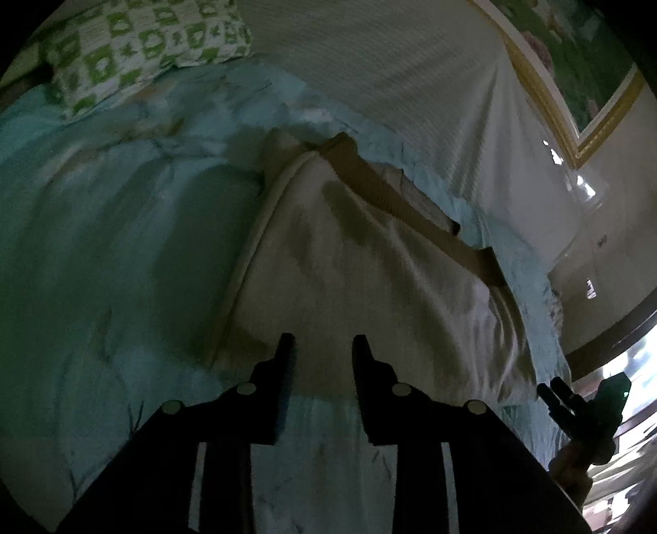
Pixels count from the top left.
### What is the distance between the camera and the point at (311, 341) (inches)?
Approximately 6.4 inches.

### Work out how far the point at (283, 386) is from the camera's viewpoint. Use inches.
Approximately 3.3 inches.

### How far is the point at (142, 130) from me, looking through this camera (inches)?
Approximately 6.5 inches.

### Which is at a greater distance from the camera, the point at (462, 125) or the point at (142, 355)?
The point at (462, 125).

